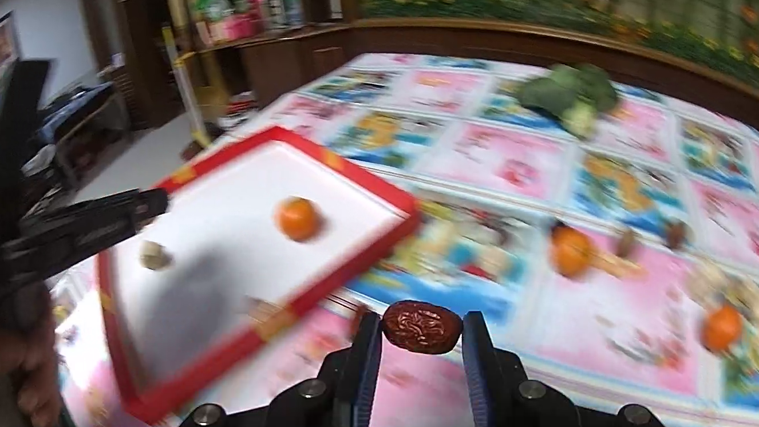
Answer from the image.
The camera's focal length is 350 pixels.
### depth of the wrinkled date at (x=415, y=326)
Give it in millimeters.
121

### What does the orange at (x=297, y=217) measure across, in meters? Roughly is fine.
0.03

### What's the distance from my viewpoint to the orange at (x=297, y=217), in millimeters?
261

